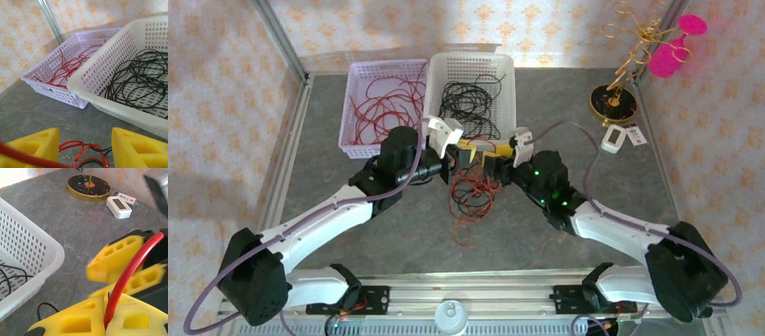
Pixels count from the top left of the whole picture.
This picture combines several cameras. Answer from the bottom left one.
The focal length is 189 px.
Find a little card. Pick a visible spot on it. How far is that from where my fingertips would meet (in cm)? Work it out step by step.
Where the fingertips would meet: pixel (109, 303), depth ~ 9.4 cm
Little card: pixel (125, 197), depth ~ 65.8 cm
Ahead = object depth - fingertip depth = 65.8 - 9.4 = 56.4 cm
Right of the fingertips ~ 6.1 cm
Down from the fingertips ~ -15.9 cm
Distance = sqrt(ahead**2 + right**2 + down**2) = sqrt(56.4**2 + 6.1**2 + (-15.9)**2) = 58.9 cm
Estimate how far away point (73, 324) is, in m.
0.07
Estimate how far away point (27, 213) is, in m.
0.51
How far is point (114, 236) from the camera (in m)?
0.51
